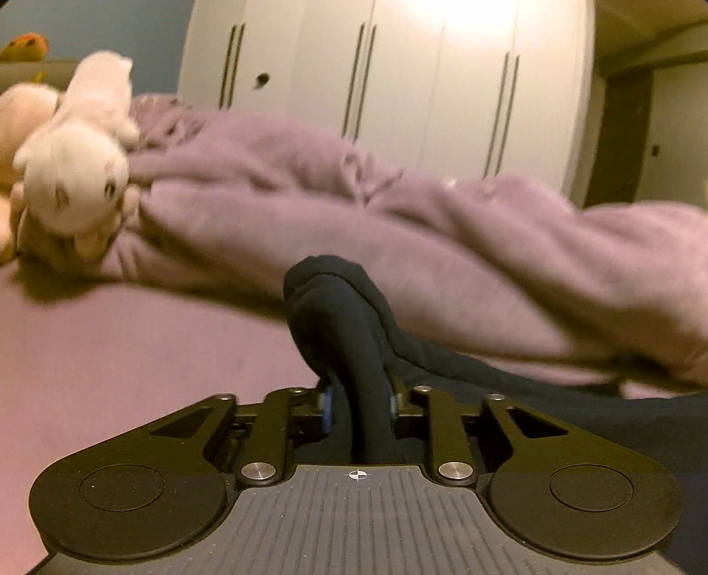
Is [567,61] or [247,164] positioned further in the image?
[567,61]

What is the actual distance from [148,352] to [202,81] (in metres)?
2.084

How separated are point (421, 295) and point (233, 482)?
293 mm

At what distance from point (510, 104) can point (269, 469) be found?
195.1 cm

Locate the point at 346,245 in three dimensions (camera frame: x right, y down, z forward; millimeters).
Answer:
(-8, -44, 344)

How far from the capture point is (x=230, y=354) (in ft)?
0.995

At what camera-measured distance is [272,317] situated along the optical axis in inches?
14.60

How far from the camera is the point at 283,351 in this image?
321mm

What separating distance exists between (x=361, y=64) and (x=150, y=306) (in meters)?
1.725

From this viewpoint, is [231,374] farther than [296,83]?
No

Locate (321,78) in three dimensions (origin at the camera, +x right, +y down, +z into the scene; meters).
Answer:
(-0.182, -1.162, 1.590)

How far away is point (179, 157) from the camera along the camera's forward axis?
1.383 feet

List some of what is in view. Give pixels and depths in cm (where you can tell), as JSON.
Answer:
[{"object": "white plush toy", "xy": [74, 185]}, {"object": "dark navy garment", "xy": [342, 311]}, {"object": "purple bed", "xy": [132, 356], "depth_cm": 27.1}, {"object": "rumpled purple duvet", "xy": [445, 248], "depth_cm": 35.4}]

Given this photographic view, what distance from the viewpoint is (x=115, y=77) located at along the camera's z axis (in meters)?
0.455

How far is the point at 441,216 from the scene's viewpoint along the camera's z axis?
0.373m

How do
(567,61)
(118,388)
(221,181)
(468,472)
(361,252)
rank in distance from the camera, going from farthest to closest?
(567,61) → (221,181) → (361,252) → (118,388) → (468,472)

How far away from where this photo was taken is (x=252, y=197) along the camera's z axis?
0.369m

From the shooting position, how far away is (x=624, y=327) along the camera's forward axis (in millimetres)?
306
